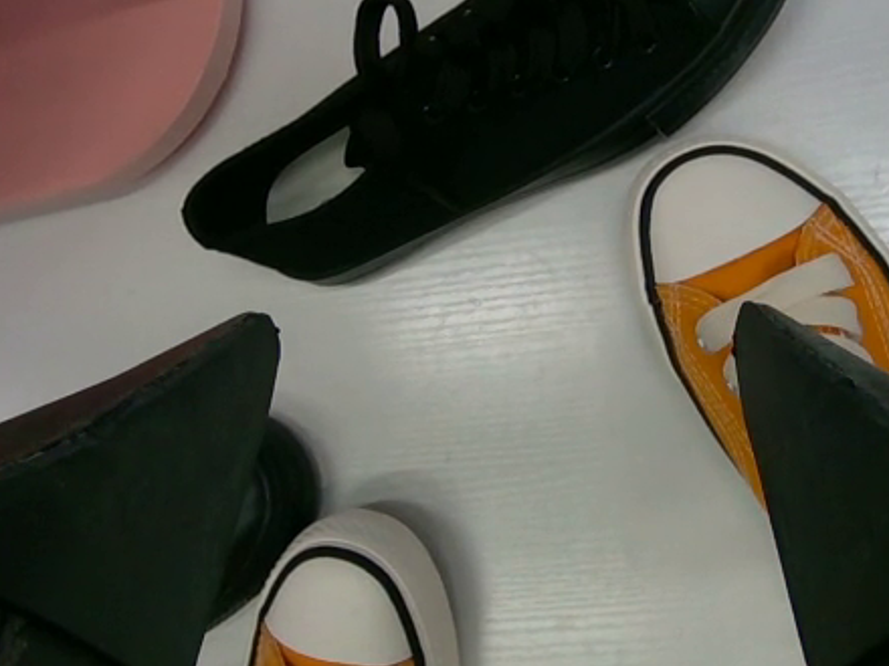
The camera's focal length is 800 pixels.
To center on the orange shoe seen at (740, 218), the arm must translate right.
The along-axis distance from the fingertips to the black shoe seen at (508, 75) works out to 13.7 centimetres.
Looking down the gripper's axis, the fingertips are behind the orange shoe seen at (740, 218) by 9.5 centimetres.
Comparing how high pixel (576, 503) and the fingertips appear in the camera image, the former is lower.
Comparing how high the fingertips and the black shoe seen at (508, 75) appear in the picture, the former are lower.
